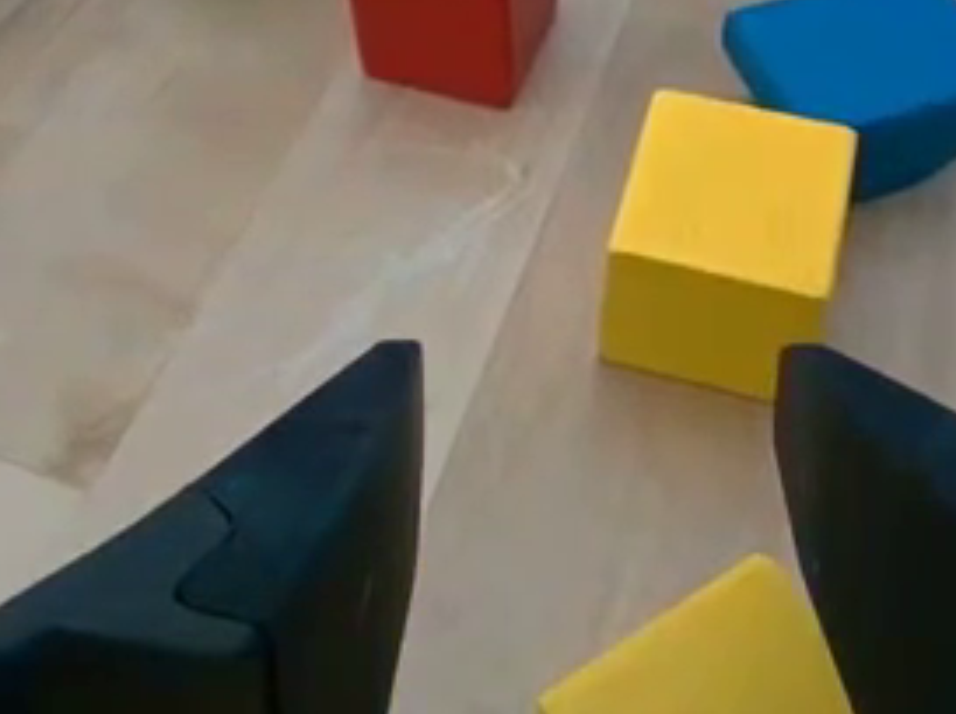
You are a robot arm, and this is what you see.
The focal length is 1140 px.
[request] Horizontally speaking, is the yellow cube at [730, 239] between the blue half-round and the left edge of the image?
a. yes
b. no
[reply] a
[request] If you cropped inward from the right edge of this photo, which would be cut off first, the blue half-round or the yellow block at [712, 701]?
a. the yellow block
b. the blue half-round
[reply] b
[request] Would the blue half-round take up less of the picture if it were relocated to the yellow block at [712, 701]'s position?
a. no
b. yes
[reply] a
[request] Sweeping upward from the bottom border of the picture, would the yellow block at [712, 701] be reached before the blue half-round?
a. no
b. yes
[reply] b
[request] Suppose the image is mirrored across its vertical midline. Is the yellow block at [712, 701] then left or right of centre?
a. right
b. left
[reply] b
